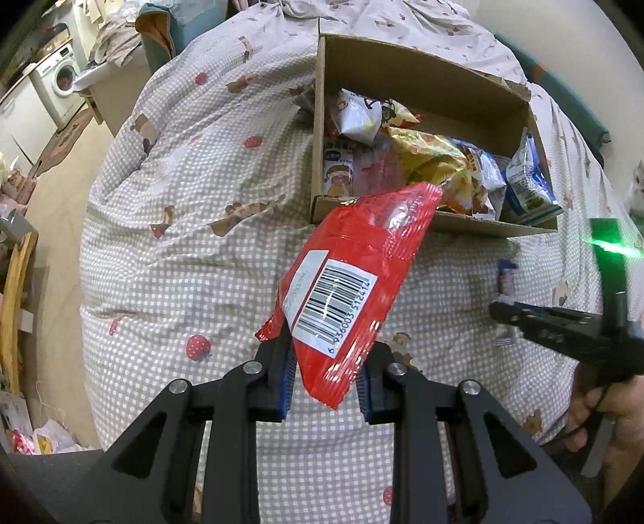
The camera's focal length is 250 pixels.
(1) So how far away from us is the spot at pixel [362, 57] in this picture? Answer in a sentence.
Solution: The spot at pixel [362, 57] appears at a camera distance of 19.8 centimetres.
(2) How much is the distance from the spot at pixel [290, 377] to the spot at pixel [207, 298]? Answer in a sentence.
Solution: Going straight from the spot at pixel [290, 377] to the spot at pixel [207, 298] covers 14.7 centimetres.
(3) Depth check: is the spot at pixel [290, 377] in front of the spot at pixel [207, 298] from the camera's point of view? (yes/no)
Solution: yes
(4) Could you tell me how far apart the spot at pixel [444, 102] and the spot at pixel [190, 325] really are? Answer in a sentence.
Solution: The distance from the spot at pixel [444, 102] to the spot at pixel [190, 325] is 38.9 centimetres.
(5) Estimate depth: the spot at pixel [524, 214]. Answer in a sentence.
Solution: From the viewpoint of this photo, the spot at pixel [524, 214] is 21.1 centimetres away.
